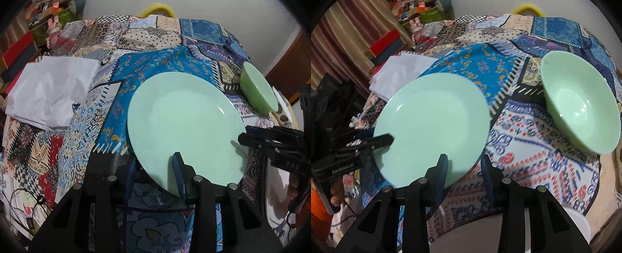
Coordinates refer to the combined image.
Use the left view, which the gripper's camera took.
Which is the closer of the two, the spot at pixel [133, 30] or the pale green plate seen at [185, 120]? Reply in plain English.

The spot at pixel [133, 30] and the pale green plate seen at [185, 120] differ in depth, and the closer of them is the pale green plate seen at [185, 120].

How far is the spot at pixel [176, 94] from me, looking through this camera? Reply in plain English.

The spot at pixel [176, 94] has a depth from the camera of 15.8 cm.

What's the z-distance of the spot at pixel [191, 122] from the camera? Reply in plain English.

The z-distance from the camera to the spot at pixel [191, 122] is 15.2 cm.

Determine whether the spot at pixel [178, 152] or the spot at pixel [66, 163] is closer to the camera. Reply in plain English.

In this photo, of the spot at pixel [178, 152] and the spot at pixel [66, 163], the one closer to the camera is the spot at pixel [178, 152].

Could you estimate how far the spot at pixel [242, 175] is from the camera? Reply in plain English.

Looking through the camera, the spot at pixel [242, 175] is about 12.5 cm away.

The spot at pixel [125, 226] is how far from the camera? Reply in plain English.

The distance from the camera to the spot at pixel [125, 226] is 8.7 cm.

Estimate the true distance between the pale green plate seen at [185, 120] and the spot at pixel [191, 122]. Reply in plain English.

Measured in 3D, the distance from the pale green plate seen at [185, 120] to the spot at pixel [191, 122] is 1.0 cm.

